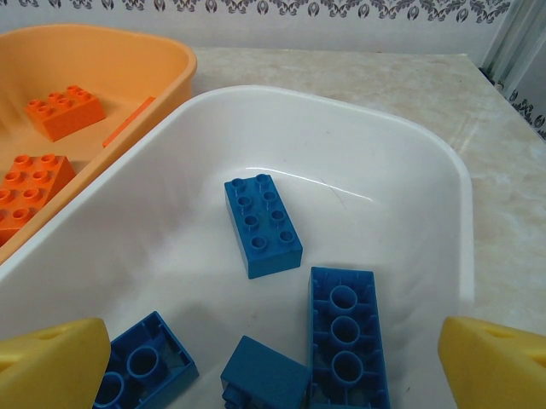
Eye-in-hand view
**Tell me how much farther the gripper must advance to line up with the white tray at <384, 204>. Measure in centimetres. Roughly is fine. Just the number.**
14

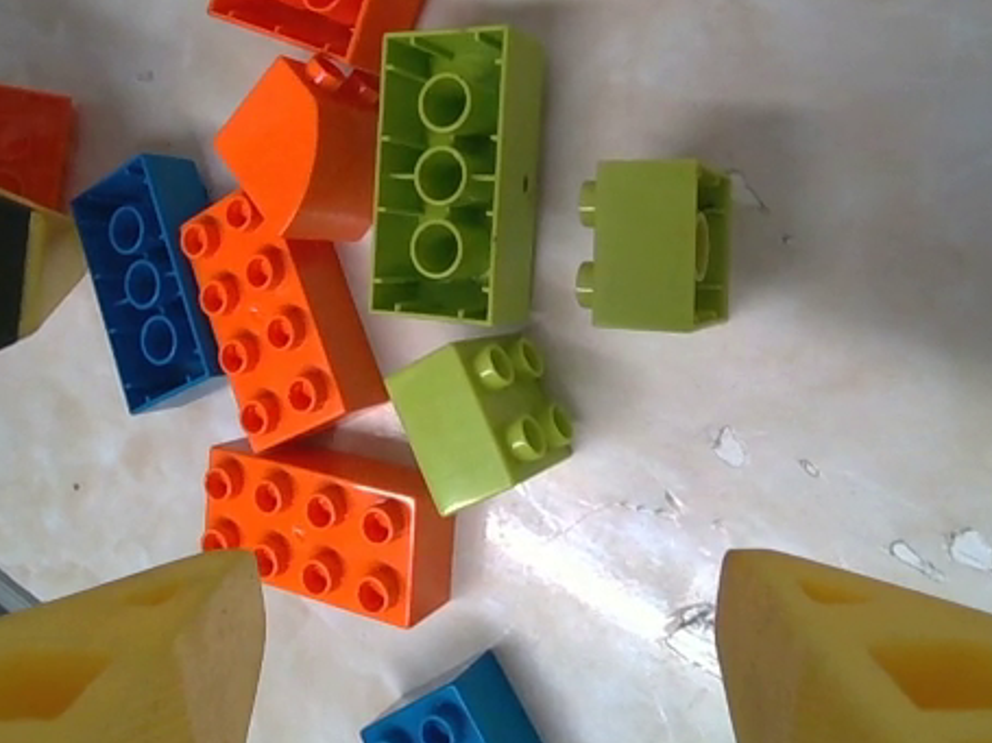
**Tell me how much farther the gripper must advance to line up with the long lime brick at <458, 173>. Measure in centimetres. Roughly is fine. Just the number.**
12

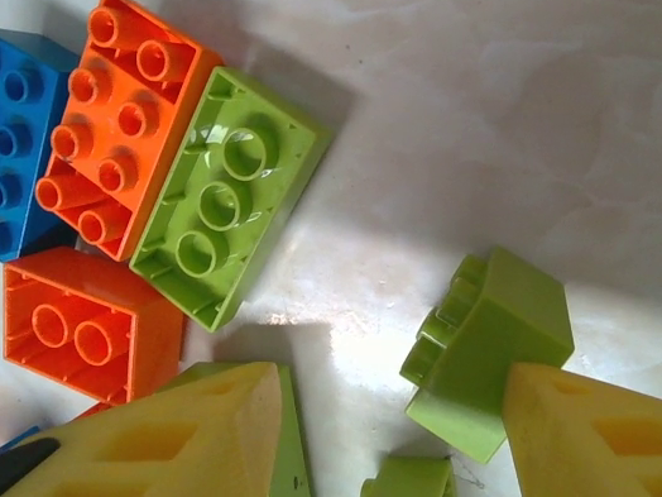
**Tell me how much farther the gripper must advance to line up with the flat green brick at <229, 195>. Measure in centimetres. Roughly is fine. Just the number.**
5

